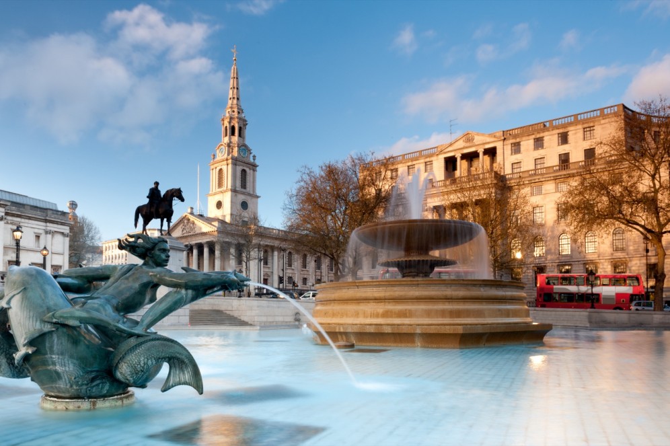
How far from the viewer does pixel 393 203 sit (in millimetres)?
38156

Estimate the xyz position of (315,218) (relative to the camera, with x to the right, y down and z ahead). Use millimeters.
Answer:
(-1333, -281, 38875)

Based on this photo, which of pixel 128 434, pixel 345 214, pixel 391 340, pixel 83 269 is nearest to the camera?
pixel 128 434

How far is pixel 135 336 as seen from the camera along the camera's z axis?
189 inches

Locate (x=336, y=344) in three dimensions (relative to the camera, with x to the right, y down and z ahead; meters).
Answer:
(0.02, 2.66, 12.20)

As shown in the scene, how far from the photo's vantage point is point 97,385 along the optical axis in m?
5.00

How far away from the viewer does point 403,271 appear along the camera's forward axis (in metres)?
17.0

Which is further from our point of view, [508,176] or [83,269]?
[508,176]

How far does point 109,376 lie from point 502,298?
30.7ft

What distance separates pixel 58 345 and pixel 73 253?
75060 millimetres

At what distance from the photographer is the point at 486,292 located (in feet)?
39.6

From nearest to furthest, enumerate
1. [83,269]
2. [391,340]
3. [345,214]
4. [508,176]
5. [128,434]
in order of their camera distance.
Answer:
[128,434]
[83,269]
[391,340]
[345,214]
[508,176]

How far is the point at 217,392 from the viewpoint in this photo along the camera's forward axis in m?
6.07

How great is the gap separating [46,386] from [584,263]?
55.7 meters

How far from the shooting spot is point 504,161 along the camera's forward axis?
6253cm

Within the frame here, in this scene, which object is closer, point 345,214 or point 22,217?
point 345,214

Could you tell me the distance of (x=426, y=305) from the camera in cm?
1171

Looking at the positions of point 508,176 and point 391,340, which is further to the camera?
point 508,176

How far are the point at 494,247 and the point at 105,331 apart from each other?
37287 millimetres

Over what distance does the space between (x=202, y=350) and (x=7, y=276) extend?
704 centimetres

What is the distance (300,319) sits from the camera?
29.0 metres

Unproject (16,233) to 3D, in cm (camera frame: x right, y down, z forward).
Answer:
(-1383, 47, 2428)

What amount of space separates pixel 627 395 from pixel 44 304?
5.86 metres
